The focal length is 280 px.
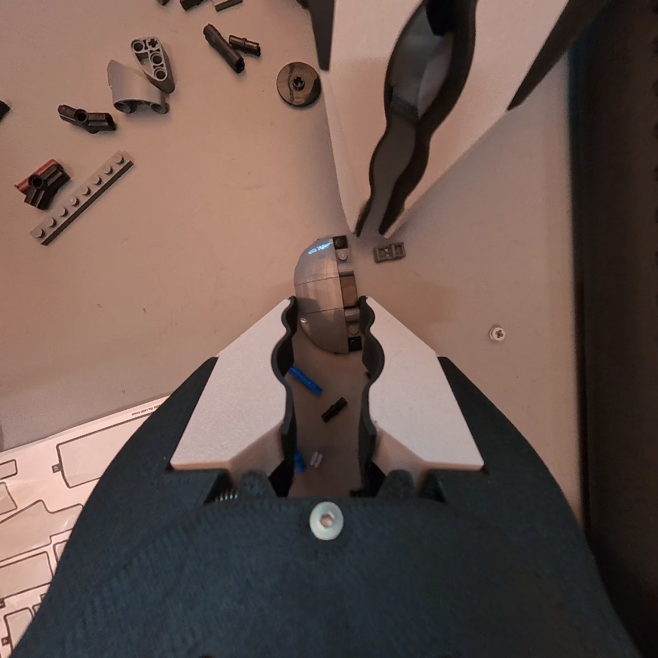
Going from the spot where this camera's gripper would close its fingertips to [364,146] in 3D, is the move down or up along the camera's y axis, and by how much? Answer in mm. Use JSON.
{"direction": "up", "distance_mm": 52}

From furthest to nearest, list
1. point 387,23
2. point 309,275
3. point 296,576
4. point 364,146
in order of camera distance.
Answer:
point 309,275, point 364,146, point 387,23, point 296,576

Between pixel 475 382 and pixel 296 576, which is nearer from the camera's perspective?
pixel 296 576

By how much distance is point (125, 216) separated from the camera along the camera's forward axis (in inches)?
5.91

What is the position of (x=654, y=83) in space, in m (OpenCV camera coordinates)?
(0.167, -0.126, 0.141)

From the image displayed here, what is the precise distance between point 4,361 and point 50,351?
2.4 centimetres

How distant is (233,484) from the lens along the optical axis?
65mm

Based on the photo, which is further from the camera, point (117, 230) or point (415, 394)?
point (117, 230)

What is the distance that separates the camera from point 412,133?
6.24 inches

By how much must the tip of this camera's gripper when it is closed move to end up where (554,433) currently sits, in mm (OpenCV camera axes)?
(132, 76, 10)

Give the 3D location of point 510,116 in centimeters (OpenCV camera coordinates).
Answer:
(10.6, -12.4, 16.1)

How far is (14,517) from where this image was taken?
0.142 meters

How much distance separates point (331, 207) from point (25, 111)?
170 mm

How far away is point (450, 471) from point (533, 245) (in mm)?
159

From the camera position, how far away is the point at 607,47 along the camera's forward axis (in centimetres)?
14.7

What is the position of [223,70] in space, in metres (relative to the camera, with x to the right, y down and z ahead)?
(-0.058, -0.143, 0.153)

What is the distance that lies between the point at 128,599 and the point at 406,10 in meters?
0.142

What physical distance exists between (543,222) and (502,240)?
0.027 metres

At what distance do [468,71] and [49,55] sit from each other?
0.213 meters

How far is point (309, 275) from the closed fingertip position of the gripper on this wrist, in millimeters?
17

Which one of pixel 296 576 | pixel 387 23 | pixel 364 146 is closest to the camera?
pixel 296 576

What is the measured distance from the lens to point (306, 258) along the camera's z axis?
5.89 inches

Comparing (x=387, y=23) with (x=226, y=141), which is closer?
(x=387, y=23)

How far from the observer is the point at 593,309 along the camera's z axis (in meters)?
0.152

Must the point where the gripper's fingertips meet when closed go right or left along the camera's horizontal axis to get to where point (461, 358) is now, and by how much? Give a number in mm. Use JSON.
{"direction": "right", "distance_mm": 77}

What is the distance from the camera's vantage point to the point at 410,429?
0.069m

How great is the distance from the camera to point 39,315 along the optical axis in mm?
147
